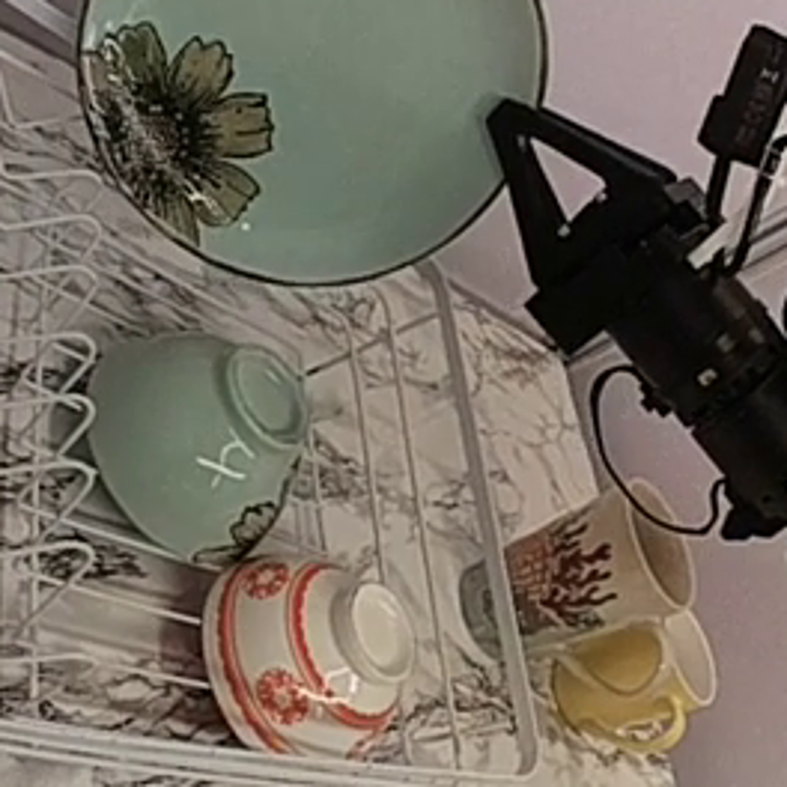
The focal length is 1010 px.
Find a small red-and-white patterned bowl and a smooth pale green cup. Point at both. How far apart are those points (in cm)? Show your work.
Small red-and-white patterned bowl: at (311, 642), depth ≈ 42.6 cm
Smooth pale green cup: at (198, 433), depth ≈ 43.6 cm
Difference in the image plane ≈ 10.3 cm
Depth difference = 43.6 − 42.6 = 1.0 cm
Total distance = √(difference in the image plane² + depth difference²) = √(10.3² + 1.0²) = 10.3 cm
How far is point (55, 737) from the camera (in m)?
0.38
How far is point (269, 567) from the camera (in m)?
0.46
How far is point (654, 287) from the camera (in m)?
0.38
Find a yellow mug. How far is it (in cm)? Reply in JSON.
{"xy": [627, 684], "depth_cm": 61.1}
